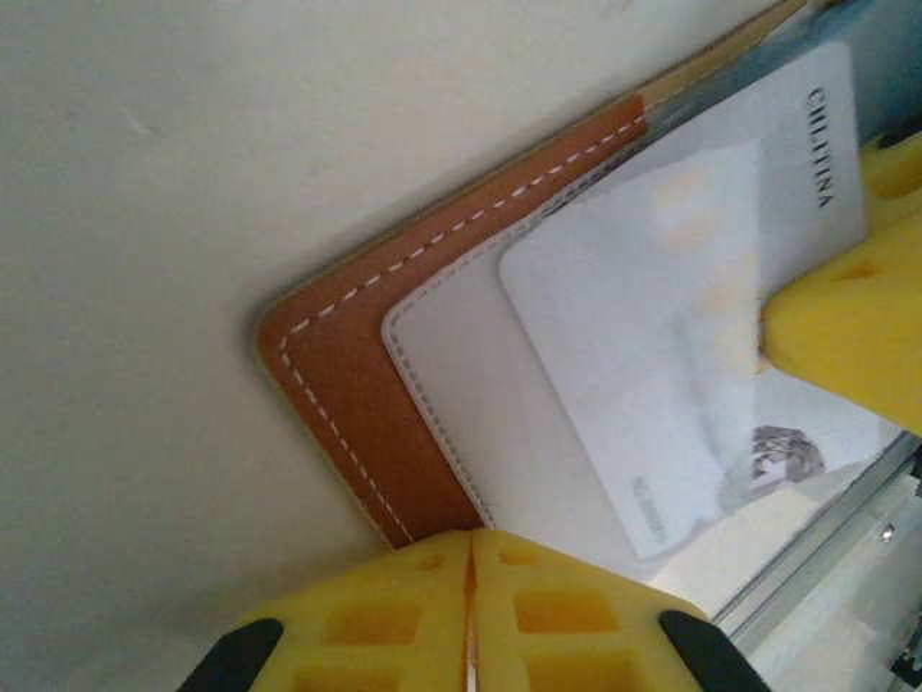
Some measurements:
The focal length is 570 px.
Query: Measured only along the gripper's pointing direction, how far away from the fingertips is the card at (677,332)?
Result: 0.016 m
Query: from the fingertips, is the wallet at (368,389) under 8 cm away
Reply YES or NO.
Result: YES
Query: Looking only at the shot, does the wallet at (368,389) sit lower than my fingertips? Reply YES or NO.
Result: NO
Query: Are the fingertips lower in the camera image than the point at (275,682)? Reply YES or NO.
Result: NO
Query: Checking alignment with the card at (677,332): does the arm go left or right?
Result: right
